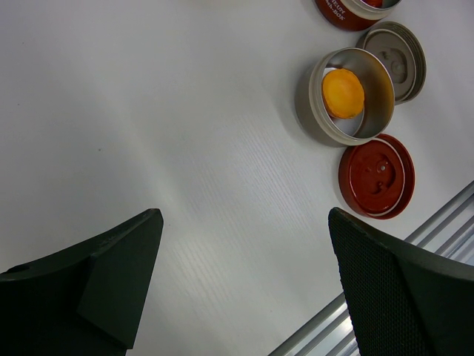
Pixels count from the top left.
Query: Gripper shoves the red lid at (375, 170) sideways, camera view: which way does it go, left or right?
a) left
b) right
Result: b) right
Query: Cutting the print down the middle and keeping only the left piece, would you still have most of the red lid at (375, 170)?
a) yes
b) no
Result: b) no
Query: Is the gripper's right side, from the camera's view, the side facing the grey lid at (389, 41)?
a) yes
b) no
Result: a) yes
